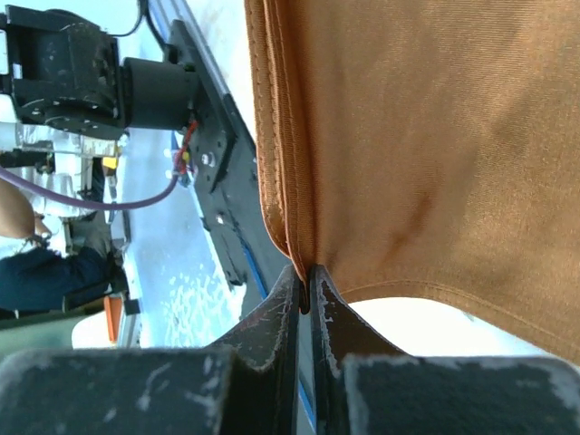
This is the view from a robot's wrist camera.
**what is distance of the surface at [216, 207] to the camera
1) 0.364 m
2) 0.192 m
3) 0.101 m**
1

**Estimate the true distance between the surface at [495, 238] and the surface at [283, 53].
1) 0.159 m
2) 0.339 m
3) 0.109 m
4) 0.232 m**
3

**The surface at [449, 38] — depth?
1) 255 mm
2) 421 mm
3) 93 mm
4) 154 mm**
4

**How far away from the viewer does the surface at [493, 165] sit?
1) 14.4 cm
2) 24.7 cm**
1

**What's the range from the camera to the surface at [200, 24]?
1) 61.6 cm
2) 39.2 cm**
2

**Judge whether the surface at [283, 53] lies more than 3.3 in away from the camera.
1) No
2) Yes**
2

